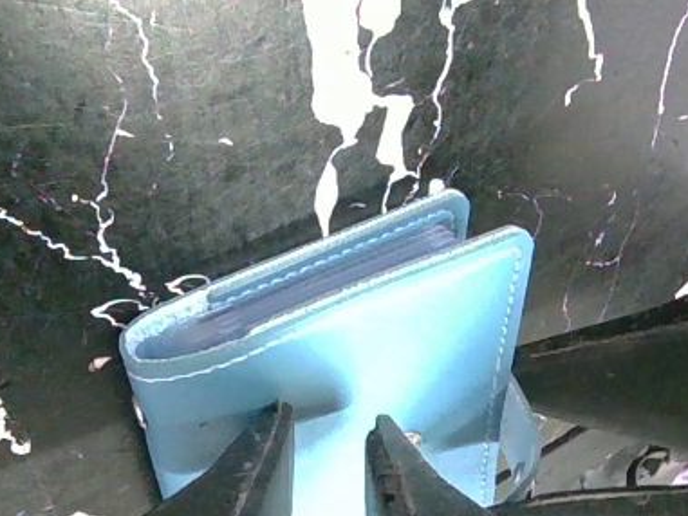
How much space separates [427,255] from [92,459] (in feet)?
0.244

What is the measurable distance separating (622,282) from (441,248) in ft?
0.366

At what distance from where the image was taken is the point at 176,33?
10.6 cm

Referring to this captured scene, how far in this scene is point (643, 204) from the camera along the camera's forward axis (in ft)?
0.698

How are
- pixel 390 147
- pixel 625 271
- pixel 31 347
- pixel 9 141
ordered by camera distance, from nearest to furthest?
pixel 9 141, pixel 31 347, pixel 390 147, pixel 625 271

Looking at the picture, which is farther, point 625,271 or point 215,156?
point 625,271

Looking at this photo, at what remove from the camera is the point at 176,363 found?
0.128 meters

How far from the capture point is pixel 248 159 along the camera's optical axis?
0.411ft

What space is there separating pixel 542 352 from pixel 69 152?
117mm

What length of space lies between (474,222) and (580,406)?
5.5 cm

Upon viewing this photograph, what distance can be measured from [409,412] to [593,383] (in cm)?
4.8

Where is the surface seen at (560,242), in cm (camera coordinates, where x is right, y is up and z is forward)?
(5.5, 0.4, 19.9)

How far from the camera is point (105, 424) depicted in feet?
0.466

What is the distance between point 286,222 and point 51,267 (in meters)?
0.041

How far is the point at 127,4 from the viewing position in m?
0.100

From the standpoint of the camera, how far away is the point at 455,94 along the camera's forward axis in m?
0.144

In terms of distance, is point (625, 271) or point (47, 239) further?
point (625, 271)

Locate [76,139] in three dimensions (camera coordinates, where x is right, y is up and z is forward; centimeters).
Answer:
(-3.6, 1.6, 10.6)

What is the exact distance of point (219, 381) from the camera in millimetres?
132

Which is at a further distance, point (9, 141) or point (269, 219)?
point (269, 219)

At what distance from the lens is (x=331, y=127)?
0.132 m

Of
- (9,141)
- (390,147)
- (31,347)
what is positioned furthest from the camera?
(390,147)

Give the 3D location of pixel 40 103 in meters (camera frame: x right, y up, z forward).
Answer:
(-0.039, 0.020, 0.101)
